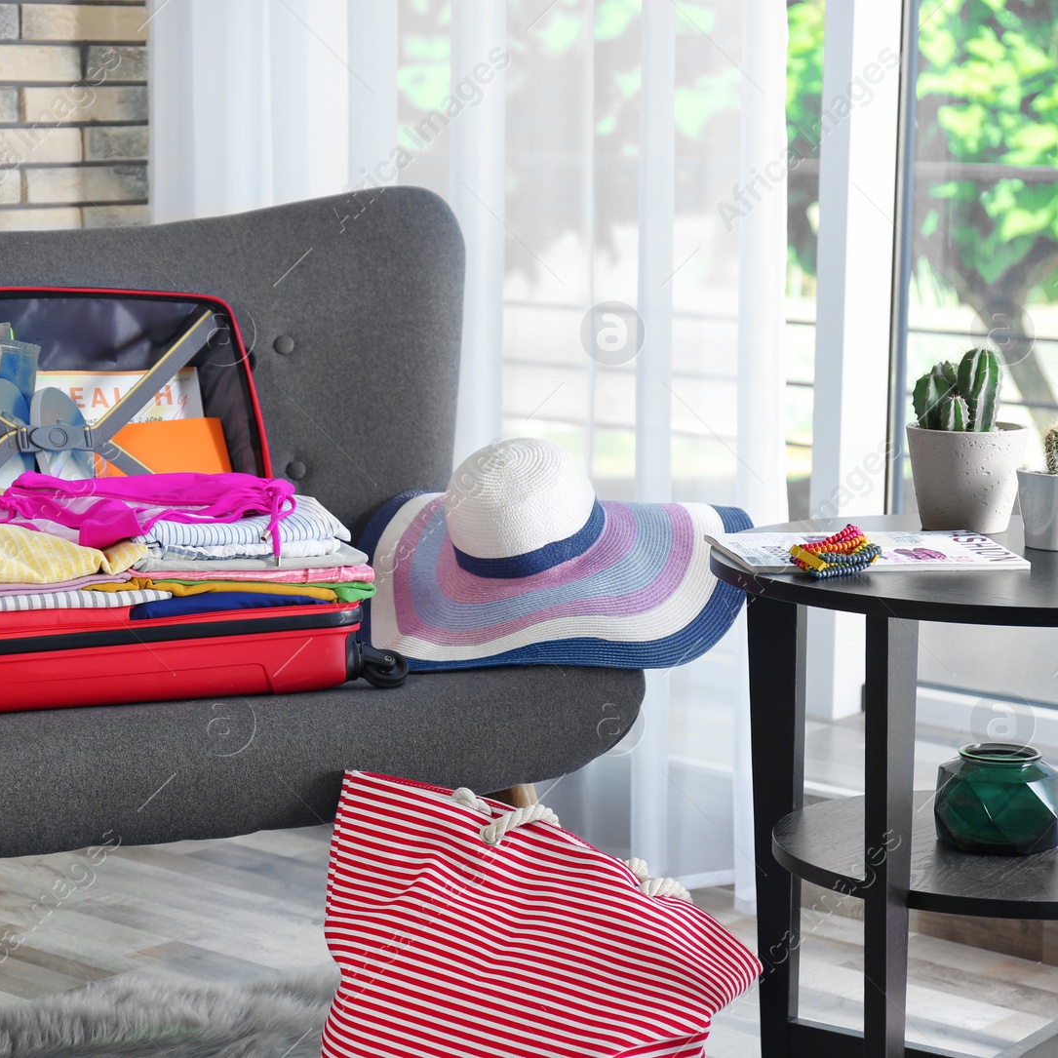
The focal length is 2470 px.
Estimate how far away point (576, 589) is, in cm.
275.6
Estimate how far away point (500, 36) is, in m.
3.34
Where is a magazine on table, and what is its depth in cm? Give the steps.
Location: (886, 542)
Endpoints: (706, 538), (1027, 564)
Size in pixels = sqrt((1027 - 706)**2 + (564 - 538)**2) = 322 px
Real size ~ 32.4 cm
Distance from the camera = focal length * real size / size in pixels = 2470 * 32.4 / 322 = 248.5 cm
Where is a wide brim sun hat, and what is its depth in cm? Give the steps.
Location: (543, 569)
Endpoints: (360, 545), (740, 592)
Size in pixels = sqrt((740 - 360)**2 + (592 - 545)**2) = 383 px
Real size ~ 43.2 cm
Distance from the camera = focal length * real size / size in pixels = 2470 * 43.2 / 383 = 278.6 cm
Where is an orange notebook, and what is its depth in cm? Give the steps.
Location: (173, 447)
Endpoints: (95, 457), (227, 445)
Size in pixels = sqrt((227 - 95)**2 + (457 - 445)**2) = 133 px
Real size ~ 16.3 cm
Distance from the camera = focal length * real size / size in pixels = 2470 * 16.3 / 133 = 302.7 cm
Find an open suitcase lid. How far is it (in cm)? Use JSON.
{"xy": [59, 350], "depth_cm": 301.1}
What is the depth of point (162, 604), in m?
2.64
